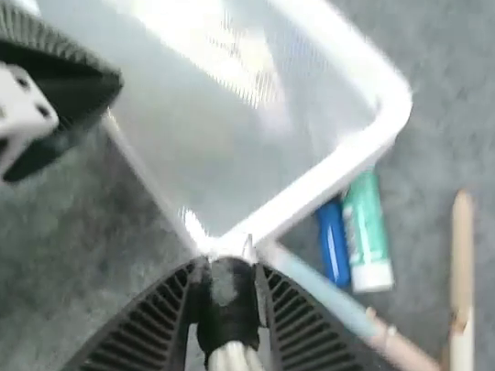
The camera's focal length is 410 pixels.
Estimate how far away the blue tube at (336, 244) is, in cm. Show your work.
True size ≈ 1.4 cm
Edge pixels: (320, 247), (347, 243)
Size in the image = √((347 − 320)² + (247 − 243)²) = 27 px
Distance from the camera = focal length × true size / size in the image = 410 × 1.4 / 27 = 21.3 cm
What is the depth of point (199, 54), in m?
0.25
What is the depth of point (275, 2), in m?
0.24
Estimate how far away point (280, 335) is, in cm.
9.9
